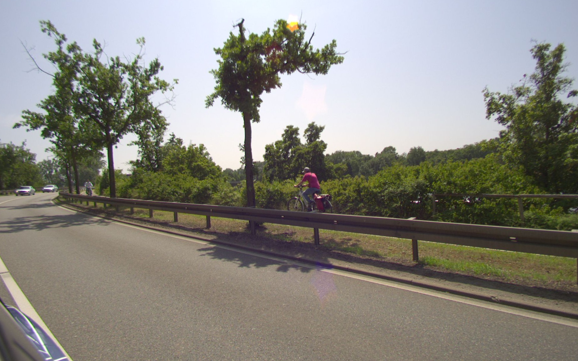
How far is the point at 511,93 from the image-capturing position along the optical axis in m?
9.10

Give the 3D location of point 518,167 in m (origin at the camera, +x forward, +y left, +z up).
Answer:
(9.44, -6.83, 0.38)

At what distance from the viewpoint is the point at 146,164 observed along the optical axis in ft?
85.2

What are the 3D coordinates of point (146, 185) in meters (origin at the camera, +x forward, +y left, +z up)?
(22.18, 10.34, -0.35)

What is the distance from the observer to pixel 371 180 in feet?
37.1

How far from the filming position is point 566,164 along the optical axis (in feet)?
26.6

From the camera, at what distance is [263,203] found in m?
12.7

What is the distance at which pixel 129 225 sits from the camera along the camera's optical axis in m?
10.8

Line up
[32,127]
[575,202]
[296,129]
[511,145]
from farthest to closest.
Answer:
[32,127] → [296,129] → [511,145] → [575,202]

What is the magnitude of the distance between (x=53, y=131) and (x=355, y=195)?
24494 mm

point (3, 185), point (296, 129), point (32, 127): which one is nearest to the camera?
point (296, 129)

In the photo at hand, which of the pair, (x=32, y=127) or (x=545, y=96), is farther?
(x=32, y=127)

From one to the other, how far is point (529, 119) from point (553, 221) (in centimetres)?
321

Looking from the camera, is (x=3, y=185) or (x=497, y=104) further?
(x=3, y=185)

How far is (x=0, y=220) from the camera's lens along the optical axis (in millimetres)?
13367

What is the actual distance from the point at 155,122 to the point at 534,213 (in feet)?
55.1

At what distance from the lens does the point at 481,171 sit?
8594mm

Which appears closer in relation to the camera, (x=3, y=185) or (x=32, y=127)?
(x=32, y=127)

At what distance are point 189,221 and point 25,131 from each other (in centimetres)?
2125

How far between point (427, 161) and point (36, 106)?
615 inches

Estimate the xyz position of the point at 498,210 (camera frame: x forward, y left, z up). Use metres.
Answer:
(7.53, -4.99, -0.71)

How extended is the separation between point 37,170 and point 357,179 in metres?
81.5

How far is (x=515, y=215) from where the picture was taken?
7416 millimetres
